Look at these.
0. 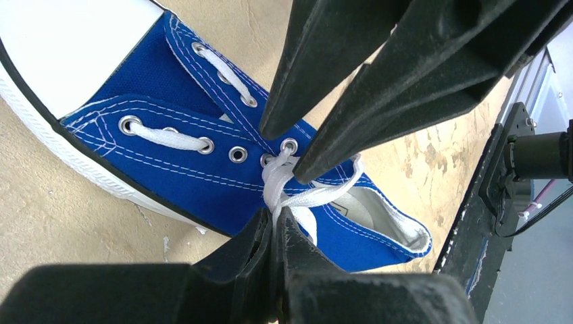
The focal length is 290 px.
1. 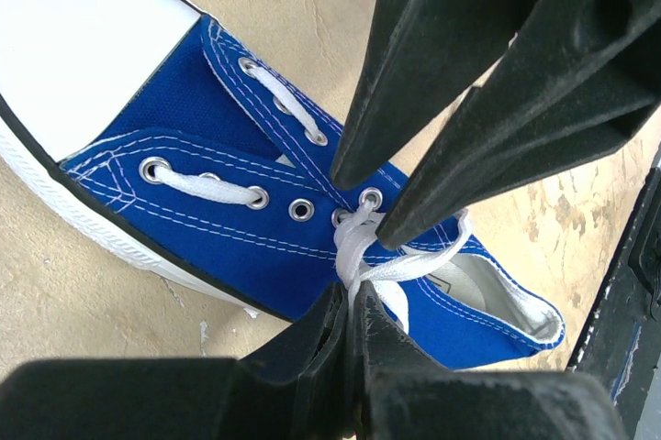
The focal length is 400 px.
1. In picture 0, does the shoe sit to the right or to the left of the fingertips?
left
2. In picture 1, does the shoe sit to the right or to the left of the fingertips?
left
